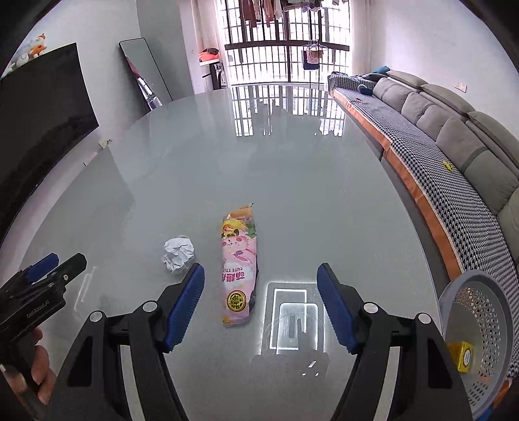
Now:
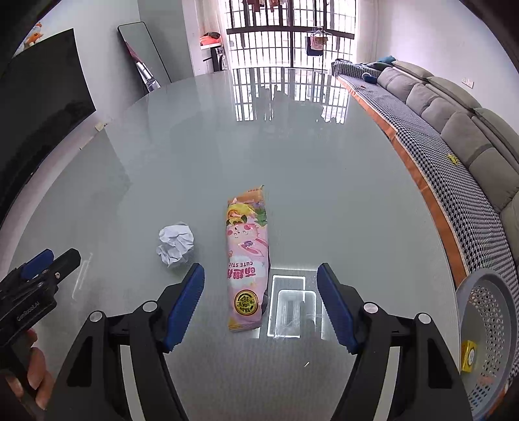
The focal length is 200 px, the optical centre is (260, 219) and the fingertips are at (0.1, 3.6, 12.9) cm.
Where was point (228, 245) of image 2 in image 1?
[223, 254]
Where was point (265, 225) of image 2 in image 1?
[254, 237]
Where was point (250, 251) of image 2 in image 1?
[240, 258]
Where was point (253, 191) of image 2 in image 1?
[244, 208]
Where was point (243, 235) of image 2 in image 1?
[235, 245]
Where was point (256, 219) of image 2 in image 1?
[247, 232]
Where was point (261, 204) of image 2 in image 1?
[251, 219]
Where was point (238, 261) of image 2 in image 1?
[230, 267]
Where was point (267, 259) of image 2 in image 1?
[255, 266]
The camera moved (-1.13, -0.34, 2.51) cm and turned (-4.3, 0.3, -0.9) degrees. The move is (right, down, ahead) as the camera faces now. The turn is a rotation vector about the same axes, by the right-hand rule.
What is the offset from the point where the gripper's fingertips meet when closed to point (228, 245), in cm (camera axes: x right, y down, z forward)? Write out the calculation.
In image 1: (223, 254)
Lens distortion: small
With the camera's turn undone = (223, 254) rotated by (4.3, -0.3, 0.9) degrees = (222, 238)
Parallax in y = 238 - 245 = -7 px, too small to triangulate
Estimated depth ~ 16.7 cm
Right of the camera = (x - centre x) * depth / focal length = (228 - 260) * 16.7 / 200 = -2.7 cm
Down from the camera = (y - centre y) * depth / focal length = (245 - 219) * 16.7 / 200 = 2.2 cm
Offset = (right, down, depth) - fingertips = (-2.7, 2.2, 16.7) - (0.1, 3.6, 12.9) = (-2.8, -1.4, 3.8) cm
Between the fingers? no
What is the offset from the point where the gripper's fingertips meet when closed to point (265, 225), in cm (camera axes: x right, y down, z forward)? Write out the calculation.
In image 1: (254, 237)
Lens distortion: small
With the camera's turn undone = (254, 237) rotated by (4.3, -0.3, 0.9) degrees = (253, 222)
Parallax in x = 253 - 265 = -12 px
Pixels from centre = 253 - 260 = -7 px
Depth = (focal length * move right - pixels from centre * move ahead) / parallax = (200 * (-1.13) - (-7) * 2.51) / (-12) = (-226 - (-17.57)) / (-12) = -208.43 / (-12) = 17.4 cm
Right of the camera = (x - centre x) * depth / focal length = (265 - 260) * 17.4 / 200 = 0.4 cm
Down from the camera = (y - centre y) * depth / focal length = (225 - 219) * 17.4 / 200 = 0.5 cm
Offset = (right, down, depth) - fingertips = (0.4, 0.5, 17.4) - (0.1, 3.6, 12.9) = (0.3, -3.1, 4.5) cm
Between the fingers? no
